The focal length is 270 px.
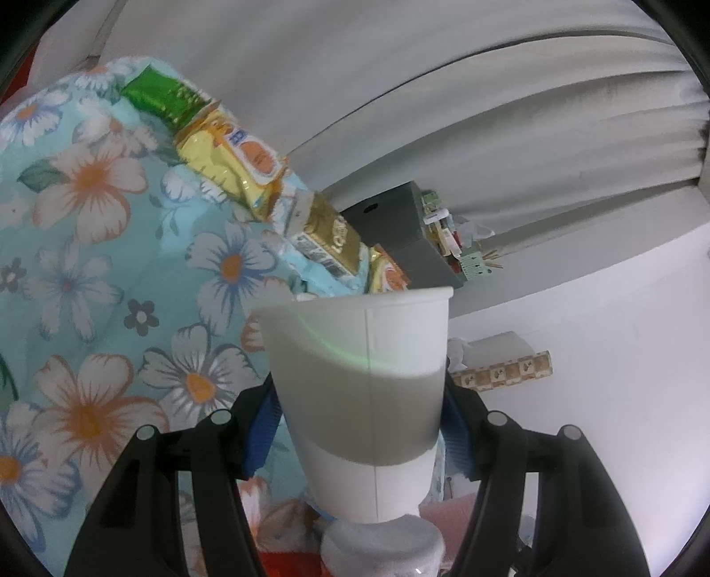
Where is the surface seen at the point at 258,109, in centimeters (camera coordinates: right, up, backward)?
(-30.5, 59.7, -67.1)

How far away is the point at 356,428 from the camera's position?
0.082 metres

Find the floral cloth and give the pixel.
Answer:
[89,275]

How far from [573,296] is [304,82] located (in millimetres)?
1667

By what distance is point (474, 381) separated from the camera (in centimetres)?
159.3

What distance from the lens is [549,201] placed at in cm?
111.5

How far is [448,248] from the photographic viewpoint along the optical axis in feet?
3.648

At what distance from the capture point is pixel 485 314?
4.667 feet

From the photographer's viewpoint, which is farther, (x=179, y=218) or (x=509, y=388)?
(x=509, y=388)

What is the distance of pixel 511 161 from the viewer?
92.2 cm

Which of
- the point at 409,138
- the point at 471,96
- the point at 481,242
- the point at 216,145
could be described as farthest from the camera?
the point at 481,242

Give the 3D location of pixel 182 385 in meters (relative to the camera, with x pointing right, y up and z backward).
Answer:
(-0.093, -0.047, -0.121)

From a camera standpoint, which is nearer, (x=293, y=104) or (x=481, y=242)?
(x=293, y=104)

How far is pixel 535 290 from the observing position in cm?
120.0

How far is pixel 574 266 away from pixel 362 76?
1.321 m

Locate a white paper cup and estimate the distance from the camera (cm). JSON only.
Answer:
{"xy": [360, 386], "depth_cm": 7.8}

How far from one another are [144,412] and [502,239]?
1.676 metres

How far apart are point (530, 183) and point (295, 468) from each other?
4.645 ft

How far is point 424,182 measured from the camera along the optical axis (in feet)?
3.615
